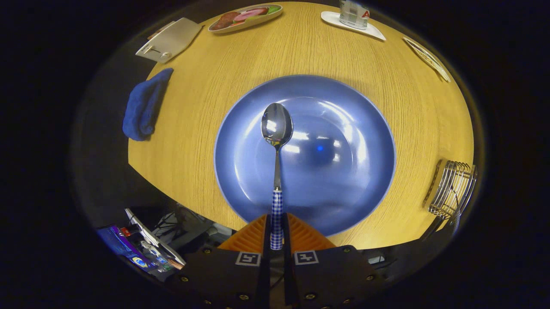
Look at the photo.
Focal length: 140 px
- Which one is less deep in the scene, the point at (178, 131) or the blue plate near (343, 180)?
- That's the blue plate near (343, 180).
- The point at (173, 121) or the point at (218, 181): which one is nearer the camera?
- The point at (218, 181) is in front.
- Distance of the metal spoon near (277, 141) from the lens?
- The metal spoon near (277, 141) sits about 0.158 meters away.
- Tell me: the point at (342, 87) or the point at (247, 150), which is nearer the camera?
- That's the point at (342, 87).
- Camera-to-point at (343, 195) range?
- The depth is 0.150 meters.
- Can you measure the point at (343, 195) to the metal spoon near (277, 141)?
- Around 0.108 meters, point to point.
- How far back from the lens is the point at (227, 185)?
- The point at (227, 185) sits about 0.155 meters away.
